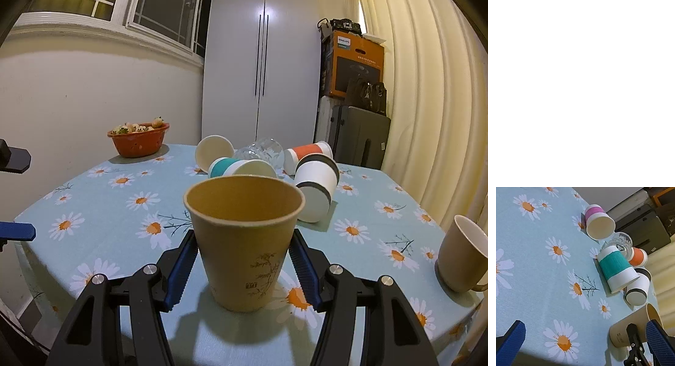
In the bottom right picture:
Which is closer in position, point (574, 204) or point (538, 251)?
point (538, 251)

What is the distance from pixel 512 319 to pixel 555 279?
97mm

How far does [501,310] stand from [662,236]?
4.598ft

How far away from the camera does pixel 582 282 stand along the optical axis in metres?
0.277

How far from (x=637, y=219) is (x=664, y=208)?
29.0 cm

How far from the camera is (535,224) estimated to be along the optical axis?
0.800ft

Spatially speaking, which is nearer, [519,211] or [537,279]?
[537,279]

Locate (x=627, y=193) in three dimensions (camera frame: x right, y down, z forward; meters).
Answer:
(0.454, -0.914, 1.427)

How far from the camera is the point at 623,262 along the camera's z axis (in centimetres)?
31.7

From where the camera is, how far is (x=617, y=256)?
1.057 feet

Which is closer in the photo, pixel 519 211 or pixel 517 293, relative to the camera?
pixel 517 293

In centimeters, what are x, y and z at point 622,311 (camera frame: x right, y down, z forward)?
(9.0, 8.4, 34.8)

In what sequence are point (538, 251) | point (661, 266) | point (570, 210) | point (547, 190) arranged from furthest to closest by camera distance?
point (661, 266)
point (570, 210)
point (547, 190)
point (538, 251)

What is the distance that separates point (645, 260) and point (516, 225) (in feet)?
1.428

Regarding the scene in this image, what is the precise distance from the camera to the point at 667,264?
121.7 cm

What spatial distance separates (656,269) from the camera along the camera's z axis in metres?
1.288

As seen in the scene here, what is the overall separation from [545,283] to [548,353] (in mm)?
97

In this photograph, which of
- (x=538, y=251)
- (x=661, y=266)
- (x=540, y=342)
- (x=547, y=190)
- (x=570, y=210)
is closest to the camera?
(x=540, y=342)

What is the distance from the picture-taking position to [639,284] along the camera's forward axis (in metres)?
0.377

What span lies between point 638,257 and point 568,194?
30.5 centimetres

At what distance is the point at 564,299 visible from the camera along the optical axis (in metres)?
0.223

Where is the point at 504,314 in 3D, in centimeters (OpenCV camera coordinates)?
(-8.8, 4.1, 14.2)

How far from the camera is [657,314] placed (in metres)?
0.260
